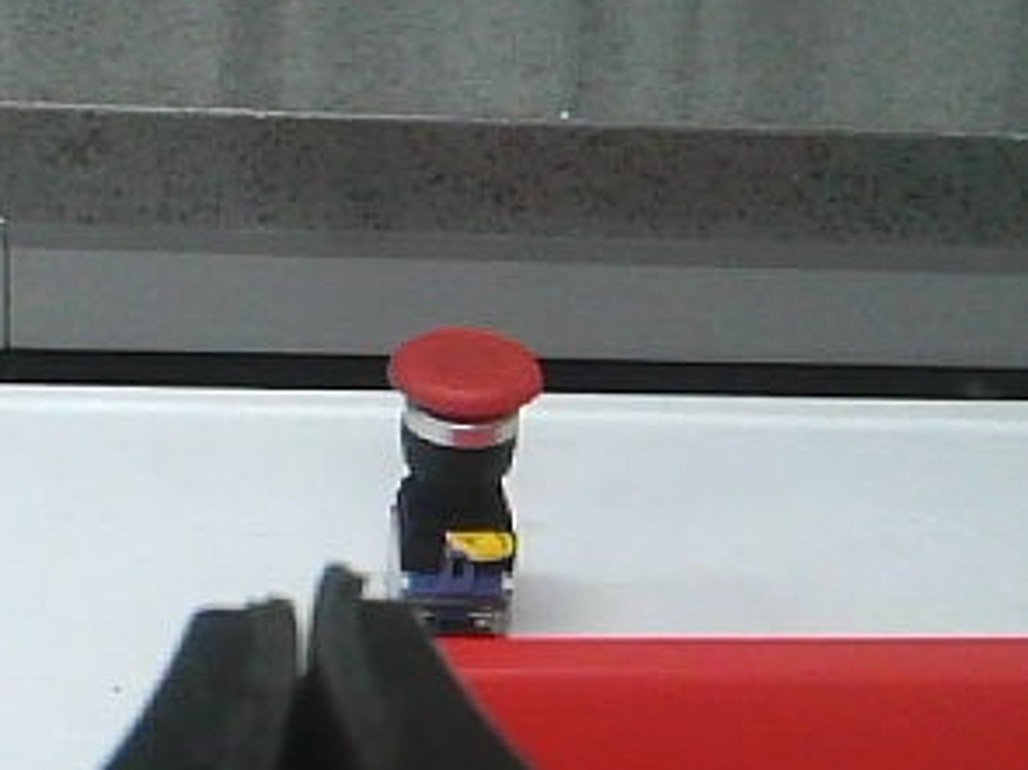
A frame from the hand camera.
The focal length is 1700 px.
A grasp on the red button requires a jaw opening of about 0.037 meters.
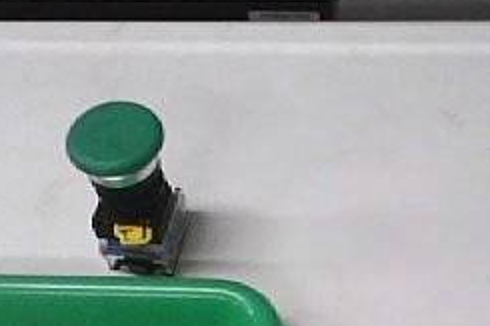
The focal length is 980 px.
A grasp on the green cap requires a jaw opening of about 0.037 meters.
